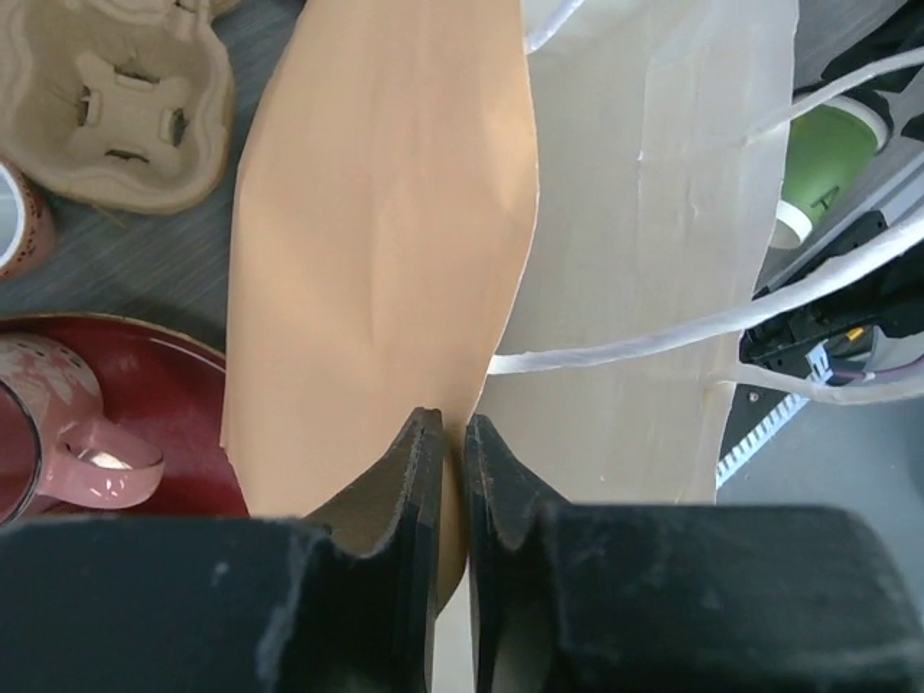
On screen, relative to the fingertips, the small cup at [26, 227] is higher.
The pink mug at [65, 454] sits 19.7 cm from the gripper's fingertips.
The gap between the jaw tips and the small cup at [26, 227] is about 23.1 cm.
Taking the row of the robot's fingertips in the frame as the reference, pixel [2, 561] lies below it.
